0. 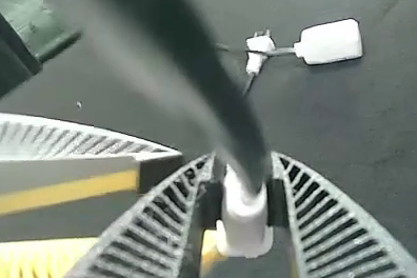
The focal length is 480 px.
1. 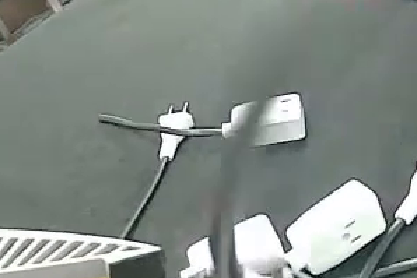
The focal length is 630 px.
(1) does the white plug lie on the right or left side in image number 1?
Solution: Right.
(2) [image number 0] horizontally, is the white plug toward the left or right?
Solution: Right.
